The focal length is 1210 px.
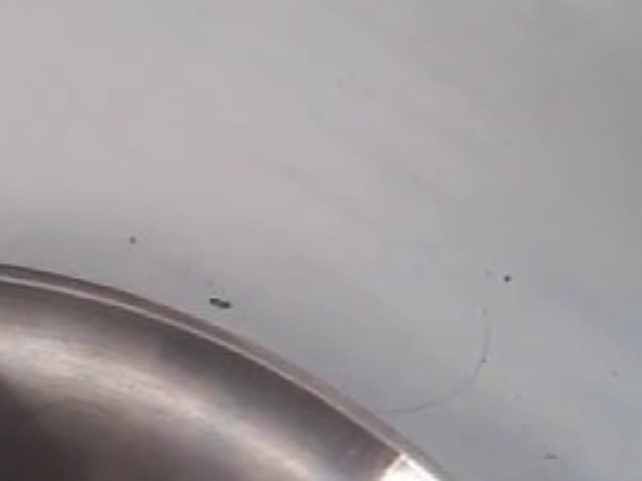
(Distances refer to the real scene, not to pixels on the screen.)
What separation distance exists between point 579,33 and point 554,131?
49 millimetres

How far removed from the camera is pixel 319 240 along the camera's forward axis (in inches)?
11.19

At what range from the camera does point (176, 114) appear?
0.291m

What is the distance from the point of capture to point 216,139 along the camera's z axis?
0.291 metres

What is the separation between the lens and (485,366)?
0.922 feet

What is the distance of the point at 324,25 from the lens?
335mm

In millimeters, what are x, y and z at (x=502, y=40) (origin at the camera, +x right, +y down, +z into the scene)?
(51, -57, 362)

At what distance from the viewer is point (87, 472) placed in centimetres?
21.9

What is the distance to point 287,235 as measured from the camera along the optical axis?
281 millimetres

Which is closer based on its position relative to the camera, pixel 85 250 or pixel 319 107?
pixel 85 250

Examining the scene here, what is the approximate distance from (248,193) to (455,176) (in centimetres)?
6.0

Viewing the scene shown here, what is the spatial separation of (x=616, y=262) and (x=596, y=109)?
57mm

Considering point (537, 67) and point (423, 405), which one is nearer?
point (423, 405)

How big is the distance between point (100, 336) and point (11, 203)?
0.043 meters

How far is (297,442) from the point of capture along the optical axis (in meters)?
0.235

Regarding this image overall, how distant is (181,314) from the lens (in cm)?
23.6

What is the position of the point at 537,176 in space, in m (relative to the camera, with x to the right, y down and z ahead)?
(0.055, -0.017, 0.330)

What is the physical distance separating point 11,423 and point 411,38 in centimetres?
17.6

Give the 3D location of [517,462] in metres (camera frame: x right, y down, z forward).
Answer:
(0.041, 0.047, 0.268)

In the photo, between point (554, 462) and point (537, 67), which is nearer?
point (554, 462)
